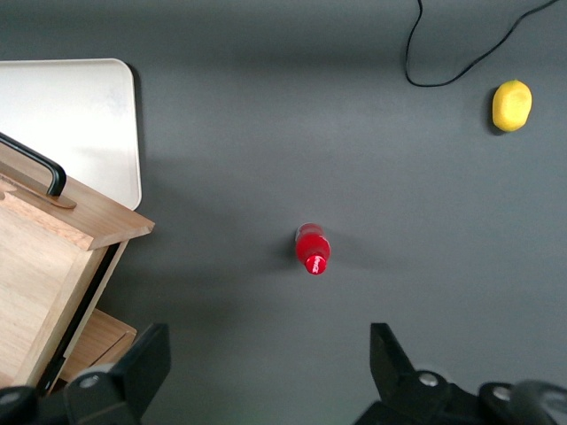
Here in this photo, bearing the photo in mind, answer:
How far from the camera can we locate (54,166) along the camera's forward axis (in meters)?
0.35

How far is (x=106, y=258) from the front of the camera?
0.39m

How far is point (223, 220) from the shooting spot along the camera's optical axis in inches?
24.39

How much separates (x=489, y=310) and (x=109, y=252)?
2.129 feet

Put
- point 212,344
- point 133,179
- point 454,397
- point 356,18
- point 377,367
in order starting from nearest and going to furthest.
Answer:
point 454,397, point 377,367, point 356,18, point 133,179, point 212,344

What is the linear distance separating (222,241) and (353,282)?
252 mm

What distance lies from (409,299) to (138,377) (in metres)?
0.60

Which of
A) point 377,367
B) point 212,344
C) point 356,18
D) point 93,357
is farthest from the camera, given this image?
point 212,344

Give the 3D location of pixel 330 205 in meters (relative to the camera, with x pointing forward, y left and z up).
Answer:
(0.614, -0.076, 0.012)

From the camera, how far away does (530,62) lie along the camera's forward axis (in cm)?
57.9

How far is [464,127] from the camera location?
0.59 metres

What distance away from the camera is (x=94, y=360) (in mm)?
526

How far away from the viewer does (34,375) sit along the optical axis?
36.8cm

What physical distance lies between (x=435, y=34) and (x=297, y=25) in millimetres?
235

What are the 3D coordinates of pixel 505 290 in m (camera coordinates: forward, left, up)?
(0.632, -0.406, -0.146)

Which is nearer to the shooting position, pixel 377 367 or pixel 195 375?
pixel 377 367

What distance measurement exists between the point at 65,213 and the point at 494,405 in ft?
1.23

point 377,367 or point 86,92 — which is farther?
point 86,92

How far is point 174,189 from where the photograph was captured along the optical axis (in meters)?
0.61

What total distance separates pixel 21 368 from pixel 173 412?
38.9 cm

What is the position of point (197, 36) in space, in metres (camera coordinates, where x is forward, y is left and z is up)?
(0.578, 0.155, 0.300)

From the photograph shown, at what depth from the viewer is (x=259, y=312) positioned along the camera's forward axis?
0.64m

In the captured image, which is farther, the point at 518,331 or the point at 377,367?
the point at 518,331
